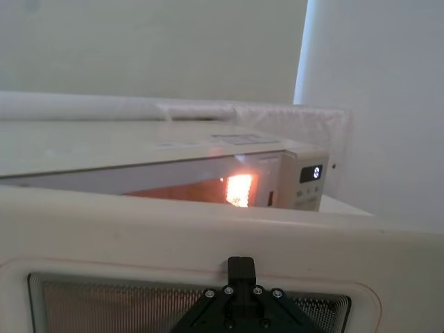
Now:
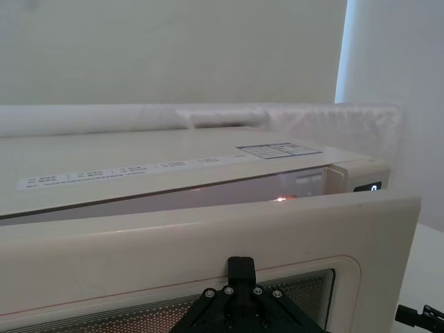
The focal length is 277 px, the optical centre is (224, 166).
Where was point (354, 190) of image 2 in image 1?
[301, 170]
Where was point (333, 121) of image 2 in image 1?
[291, 119]
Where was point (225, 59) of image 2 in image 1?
[198, 60]
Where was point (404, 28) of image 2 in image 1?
[351, 42]
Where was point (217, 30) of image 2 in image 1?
[192, 33]
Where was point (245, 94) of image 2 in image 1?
[215, 92]
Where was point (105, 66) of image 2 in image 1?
[89, 60]
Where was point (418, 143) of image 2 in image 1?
[361, 141]
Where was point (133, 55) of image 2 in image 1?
[115, 51]
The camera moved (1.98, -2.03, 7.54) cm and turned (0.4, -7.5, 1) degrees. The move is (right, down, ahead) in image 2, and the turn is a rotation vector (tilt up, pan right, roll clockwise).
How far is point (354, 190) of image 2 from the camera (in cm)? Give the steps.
Match in image 1: (301, 170)
Lens distortion: small
Corrected for the turn = (301, 170) rotated by (-0.4, 7.5, -1) degrees = (342, 170)
Disparity in y = 170 - 190 = -20 px
Pixels from centre = 170 - 166 = 4 px
Depth = (focal length * move down - pixels from centre * move ahead) / disparity = (277 * (-2.03) - 4 * 7.54) / (-20) = (-562.31 - 30.16) / (-20) = -592.47 / (-20) = 29.6 cm
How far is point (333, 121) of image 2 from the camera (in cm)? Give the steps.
Match in image 1: (291, 119)
Lens distortion: small
Corrected for the turn = (291, 119) rotated by (-0.4, 7.5, -1) degrees = (330, 118)
Disparity in x = 330 - 333 = -3 px, too small to triangulate
Depth by eye: about 70.2 cm
